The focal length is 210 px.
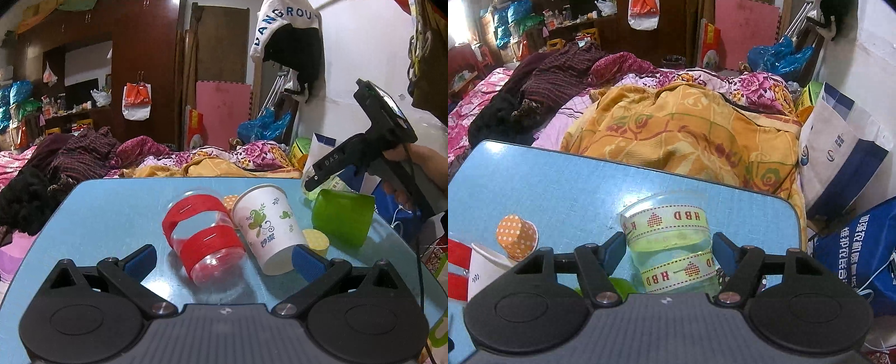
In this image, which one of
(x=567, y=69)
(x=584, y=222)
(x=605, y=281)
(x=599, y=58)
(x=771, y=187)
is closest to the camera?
(x=605, y=281)

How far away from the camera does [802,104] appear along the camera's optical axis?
704 mm

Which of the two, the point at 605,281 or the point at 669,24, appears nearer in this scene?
the point at 605,281

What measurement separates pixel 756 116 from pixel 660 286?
0.802 metres

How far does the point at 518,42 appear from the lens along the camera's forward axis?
5.537 feet

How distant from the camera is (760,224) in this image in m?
0.203

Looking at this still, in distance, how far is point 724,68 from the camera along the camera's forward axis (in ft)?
6.918

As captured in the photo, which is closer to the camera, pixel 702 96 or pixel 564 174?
pixel 564 174

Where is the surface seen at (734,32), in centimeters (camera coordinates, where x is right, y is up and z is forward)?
(73.6, 174.5, 179.8)

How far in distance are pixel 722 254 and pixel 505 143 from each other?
398 millimetres

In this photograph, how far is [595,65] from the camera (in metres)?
0.879

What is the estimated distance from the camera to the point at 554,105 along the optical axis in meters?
0.795

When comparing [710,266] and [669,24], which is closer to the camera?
[710,266]

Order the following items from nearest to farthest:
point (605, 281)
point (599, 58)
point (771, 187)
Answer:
point (605, 281)
point (771, 187)
point (599, 58)

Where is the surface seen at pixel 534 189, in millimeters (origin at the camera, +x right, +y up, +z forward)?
(-175, -2, 232)

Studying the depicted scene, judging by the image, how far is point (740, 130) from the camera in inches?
25.97

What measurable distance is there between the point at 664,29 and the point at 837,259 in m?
2.280

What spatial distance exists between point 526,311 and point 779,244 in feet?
0.706

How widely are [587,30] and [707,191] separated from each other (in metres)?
2.660

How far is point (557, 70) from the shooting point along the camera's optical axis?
33.96 inches

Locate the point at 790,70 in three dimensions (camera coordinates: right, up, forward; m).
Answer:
(0.678, 0.650, 0.884)

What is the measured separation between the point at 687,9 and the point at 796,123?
68.72 inches

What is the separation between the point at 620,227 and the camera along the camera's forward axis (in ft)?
0.666
